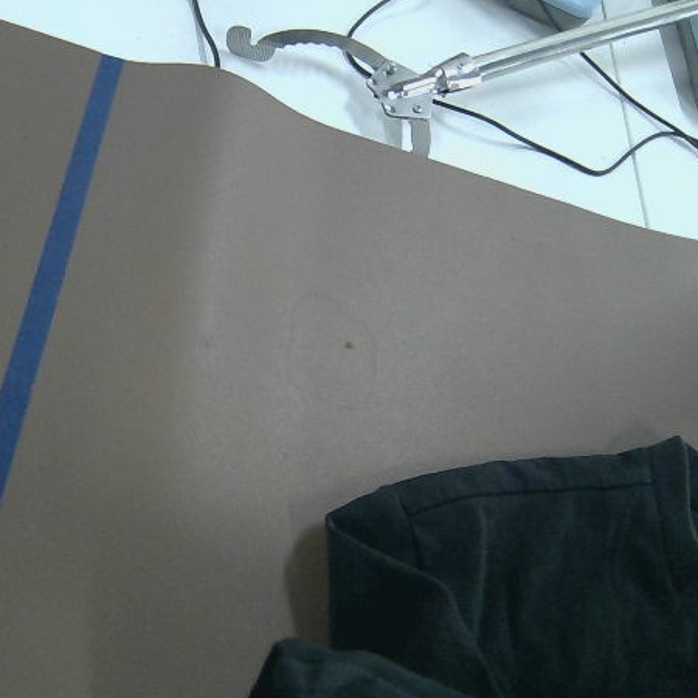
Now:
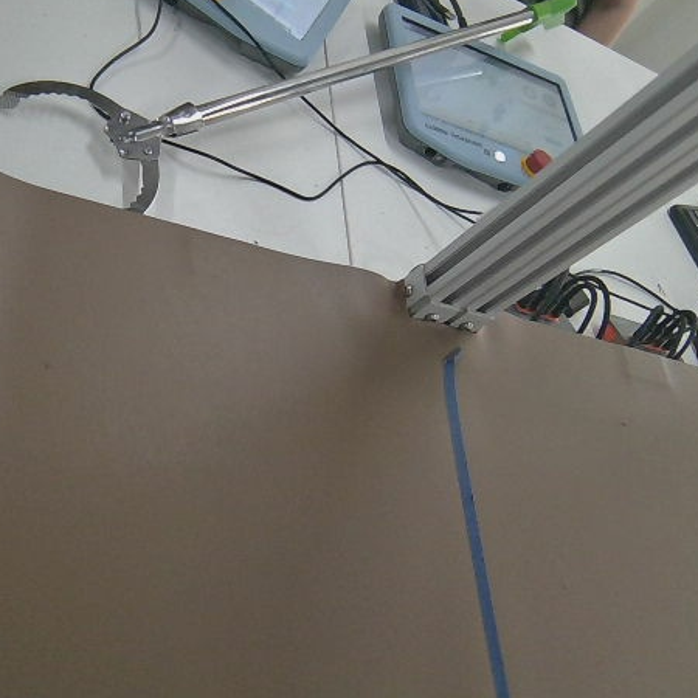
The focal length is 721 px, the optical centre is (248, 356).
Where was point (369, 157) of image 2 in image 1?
[665, 127]
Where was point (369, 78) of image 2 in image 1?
[656, 36]
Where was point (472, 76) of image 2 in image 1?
out of view
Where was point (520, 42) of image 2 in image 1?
out of view
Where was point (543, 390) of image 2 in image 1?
out of view
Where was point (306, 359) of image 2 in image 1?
[662, 356]
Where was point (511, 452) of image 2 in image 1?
out of view
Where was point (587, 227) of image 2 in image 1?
out of view
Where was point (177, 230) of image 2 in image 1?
[492, 183]
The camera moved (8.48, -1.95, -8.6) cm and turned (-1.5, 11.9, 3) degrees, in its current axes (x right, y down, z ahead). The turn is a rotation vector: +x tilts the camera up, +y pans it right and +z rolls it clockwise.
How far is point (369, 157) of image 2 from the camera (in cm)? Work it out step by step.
In image 1: (665, 127)
Lens distortion: small
With the camera's turn undone = (665, 127) rotated by (1.5, -11.9, -3) degrees = (475, 111)
Parallax in x = 475 - 369 = 106 px
Pixels from centre = 475 - 248 = 227 px
Depth = (focal length · move right - pixels from centre · move ahead) / parallax = (721 · 8.48 - 227 · (-8.6)) / 106 = (6114.08 - (-1952.2)) / 106 = 8066.28 / 106 = 76.1 cm
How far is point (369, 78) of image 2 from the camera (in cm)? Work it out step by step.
In image 1: (656, 36)
Lens distortion: small
With the camera's turn undone = (656, 36) rotated by (1.5, -11.9, -3) degrees = (464, 26)
Parallax in x = 464 - 369 = 95 px
Pixels from centre = 464 - 248 = 216 px
Depth = (focal length · move right - pixels from centre · move ahead) / parallax = (721 · 8.48 - 216 · (-8.6)) / 95 = (6114.08 - (-1857.6)) / 95 = 7971.68 / 95 = 83.9 cm
